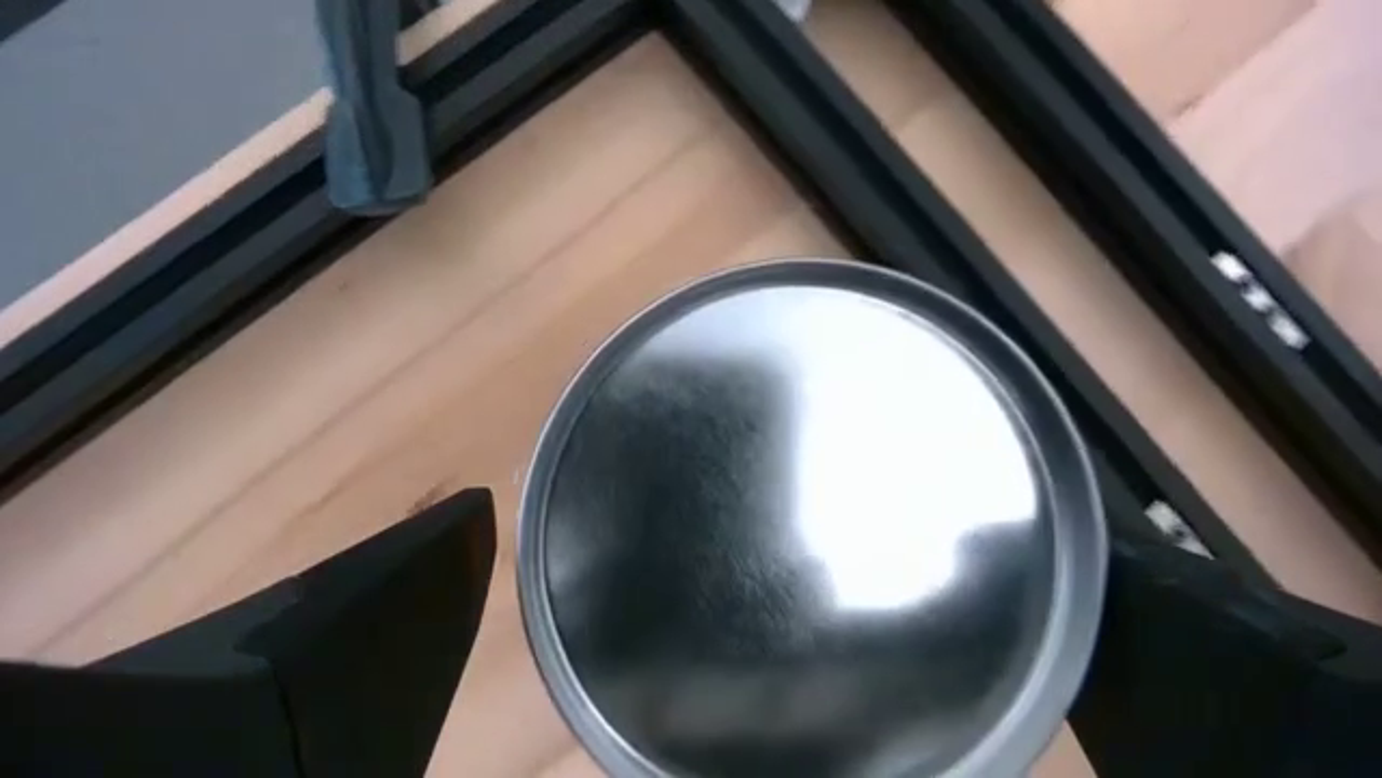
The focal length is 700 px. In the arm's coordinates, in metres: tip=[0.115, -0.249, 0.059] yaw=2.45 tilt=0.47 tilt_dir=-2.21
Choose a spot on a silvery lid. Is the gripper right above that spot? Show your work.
Silvery lid: pixel (810, 508)
Going straight down, the gripper lands at: (755, 513)
Offset right in the image: about 0.005 m
Offset up in the image: about 0.002 m
Image right, in the arm's axes = (cos(yaw), sin(yaw)) = (cos(2.45), sin(2.45)) = (-0.770, 0.638)
Image up, in the arm's axes = (-sin(yaw), cos(yaw)) = (-0.638, -0.770)
Move = offset right * image right + offset up * image up = 0.005 * (-0.770, 0.638) + 0.002 * (-0.638, -0.770) = (-0.005, 0.002) m
New position = tip + move = (0.115, -0.249) + (-0.005, 0.002) = (0.110, -0.247) m
Distance to move = sqrt((-0.005)^2 + 0.002^2) = 0.005 m
Lined up (within 0.02 m)? 0.005 < 0.02, so yes
